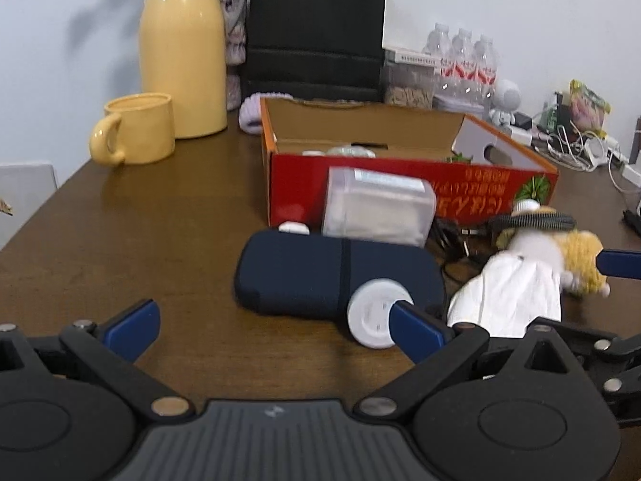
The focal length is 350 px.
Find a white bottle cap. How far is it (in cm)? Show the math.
Pixel: (371, 304)
Opposite edges: (361, 344), (391, 279)
Size in pixels = sqrt((391 - 361)^2 + (344 - 279)^2) = 72 px
True size ≈ 4.2 cm
Depth = focal length * true size / size in pixels = 350 * 4.2 / 72 = 20.4 cm
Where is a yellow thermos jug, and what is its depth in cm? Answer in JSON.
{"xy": [180, 35], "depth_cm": 43.6}
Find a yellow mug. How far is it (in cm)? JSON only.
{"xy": [136, 132], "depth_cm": 40.7}
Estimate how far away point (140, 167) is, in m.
0.424
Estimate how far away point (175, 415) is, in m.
0.054
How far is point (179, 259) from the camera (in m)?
0.272
